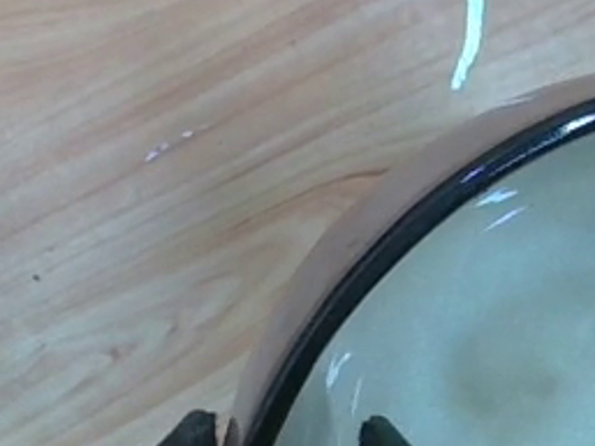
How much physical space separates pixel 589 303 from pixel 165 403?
0.114m

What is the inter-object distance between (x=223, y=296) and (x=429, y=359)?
84 millimetres

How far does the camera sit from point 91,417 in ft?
0.796

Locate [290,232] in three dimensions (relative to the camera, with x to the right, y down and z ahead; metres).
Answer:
(-0.002, 0.003, 0.243)

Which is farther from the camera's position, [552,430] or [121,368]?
[121,368]

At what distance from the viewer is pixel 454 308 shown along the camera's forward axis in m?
0.169

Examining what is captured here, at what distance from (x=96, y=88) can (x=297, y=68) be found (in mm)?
47

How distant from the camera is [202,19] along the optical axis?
236 mm

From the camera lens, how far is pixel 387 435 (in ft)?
0.423

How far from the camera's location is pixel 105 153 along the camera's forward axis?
0.775ft

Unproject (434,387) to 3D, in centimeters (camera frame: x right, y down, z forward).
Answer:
(2.4, 2.9, 17.2)

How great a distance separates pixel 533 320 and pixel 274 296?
0.085 m

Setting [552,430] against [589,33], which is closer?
[552,430]

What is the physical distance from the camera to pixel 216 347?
0.801ft

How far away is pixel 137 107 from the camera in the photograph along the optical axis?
0.236 meters

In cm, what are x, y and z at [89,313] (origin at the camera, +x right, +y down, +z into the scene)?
(-5.0, 2.2, 24.0)

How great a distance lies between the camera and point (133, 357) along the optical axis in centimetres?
24.2

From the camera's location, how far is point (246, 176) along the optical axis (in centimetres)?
24.1

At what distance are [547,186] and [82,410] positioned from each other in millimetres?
134
